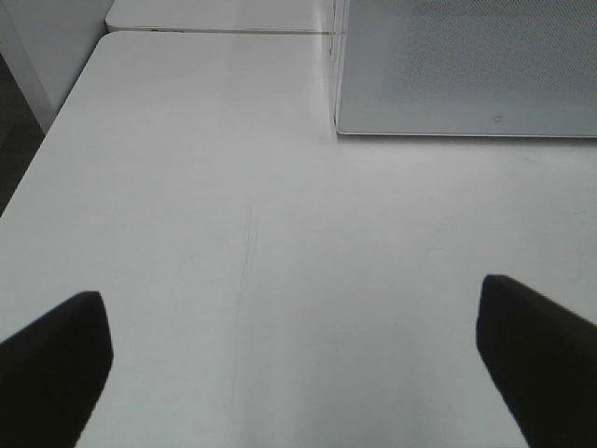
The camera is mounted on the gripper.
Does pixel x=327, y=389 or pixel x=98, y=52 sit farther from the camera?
pixel x=98, y=52
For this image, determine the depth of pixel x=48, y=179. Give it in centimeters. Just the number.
50.4
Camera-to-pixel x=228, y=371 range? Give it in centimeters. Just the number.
37.0
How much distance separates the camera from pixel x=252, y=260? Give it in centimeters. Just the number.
43.8
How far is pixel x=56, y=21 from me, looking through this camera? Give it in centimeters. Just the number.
57.1
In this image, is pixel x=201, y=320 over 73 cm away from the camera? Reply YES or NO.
NO.
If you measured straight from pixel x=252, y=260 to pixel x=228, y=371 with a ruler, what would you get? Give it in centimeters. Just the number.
10.5
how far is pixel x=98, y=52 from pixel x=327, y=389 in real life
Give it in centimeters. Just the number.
56.6
